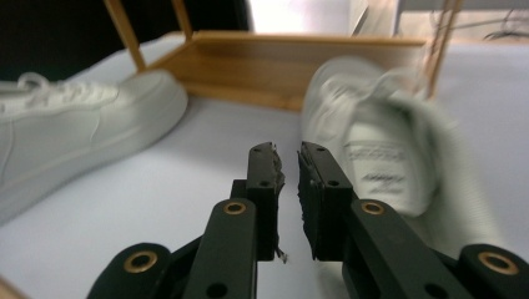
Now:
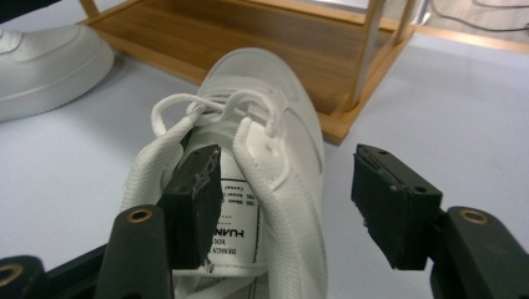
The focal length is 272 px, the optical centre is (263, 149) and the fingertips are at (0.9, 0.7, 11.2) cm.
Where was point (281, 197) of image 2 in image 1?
[521, 119]
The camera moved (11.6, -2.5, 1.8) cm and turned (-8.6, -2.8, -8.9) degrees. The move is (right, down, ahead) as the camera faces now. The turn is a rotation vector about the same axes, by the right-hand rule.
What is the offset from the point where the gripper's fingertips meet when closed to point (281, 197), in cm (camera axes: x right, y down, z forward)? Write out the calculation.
Same point in image 1: (521, 119)
Lens distortion: small
Without the rotation = (521, 119) rotated by (8.6, 2.8, 8.9) degrees = (557, 119)
Parallax in x = 557 - 281 = 276 px
Pixels from centre = 557 - 263 = 294 px
Depth = (focal length · move right - pixels from centre · move ahead) / parallax = (272 · 11.6 - 294 · 1.8) / 276 = (3155.2 - 529.2) / 276 = 2626 / 276 = 9.5 cm
Right of the camera = (x - centre x) · depth / focal length = (281 - 263) · 9.5 / 272 = 0.6 cm
Down from the camera = (y - centre y) · depth / focal length = (197 - 149) · 9.5 / 272 = 1.7 cm
Offset = (right, down, depth) - fingertips = (0.6, 1.7, 9.5) - (0.9, 0.7, 11.2) = (-0.3, 1.0, -1.7) cm
Between the fingers? yes
